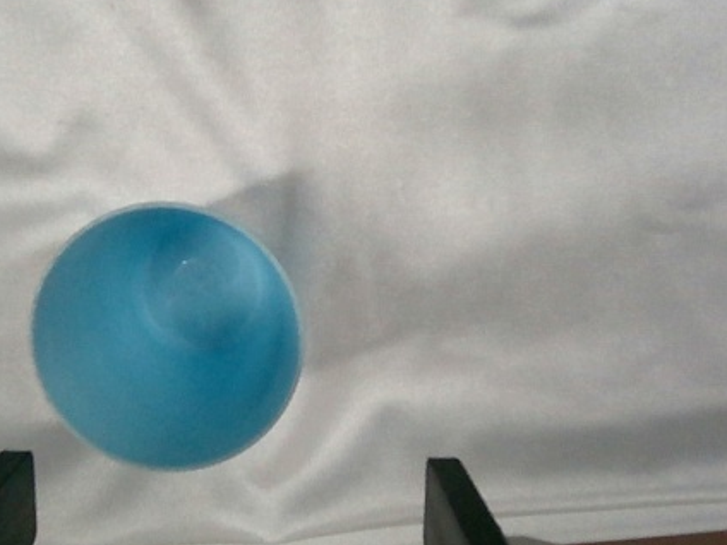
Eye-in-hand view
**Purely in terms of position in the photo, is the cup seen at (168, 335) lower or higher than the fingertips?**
higher

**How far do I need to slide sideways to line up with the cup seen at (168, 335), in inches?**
1.2 in left

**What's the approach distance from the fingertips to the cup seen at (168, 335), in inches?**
3.9 in

